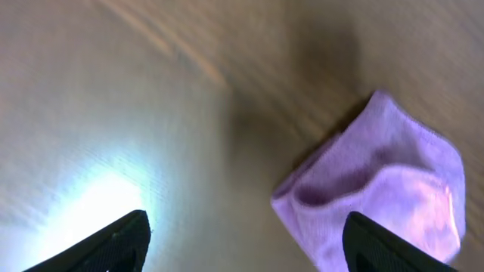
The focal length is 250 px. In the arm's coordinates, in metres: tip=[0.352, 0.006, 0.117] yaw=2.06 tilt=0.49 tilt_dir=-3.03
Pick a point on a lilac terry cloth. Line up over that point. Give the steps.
Lilac terry cloth: at (383, 173)
Spot straight below the gripper: (214, 174)
Offset right in the picture ≈ 0.127 m
Offset up in the picture ≈ 0.005 m
Picture right, in the arm's axes = (cos(yaw), sin(yaw)) = (cos(2.06), sin(2.06)) = (-0.470, 0.883)
Picture up, in the arm's axes = (-sin(yaw), cos(yaw)) = (-0.883, -0.470)
Move = offset right · picture right + offset up · picture up = 0.127 · (-0.470, 0.883) + 0.005 · (-0.883, -0.470) = (-0.064, 0.110) m
Target = tip + move = (0.352, 0.006) + (-0.064, 0.110) = (0.288, 0.116) m
Distance to move = √((-0.064)² + 0.110²) = 0.127 m
Lined up before moving (within 0.02 m)? 0.127 ≥ 0.02, so no
